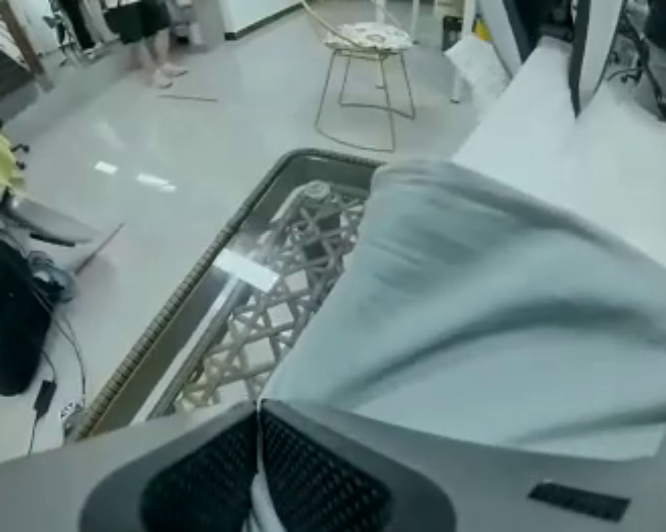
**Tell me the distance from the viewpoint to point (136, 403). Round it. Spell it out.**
Twenty-two centimetres.

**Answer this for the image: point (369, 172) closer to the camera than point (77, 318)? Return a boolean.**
True

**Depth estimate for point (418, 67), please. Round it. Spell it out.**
Two hundred twelve centimetres.

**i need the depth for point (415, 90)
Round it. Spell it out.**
One hundred ninety centimetres.

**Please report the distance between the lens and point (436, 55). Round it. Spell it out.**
Two hundred twenty-seven centimetres.

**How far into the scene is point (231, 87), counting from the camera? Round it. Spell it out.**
Two hundred four centimetres.

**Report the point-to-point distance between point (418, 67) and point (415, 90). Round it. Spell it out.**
Forty-two centimetres.

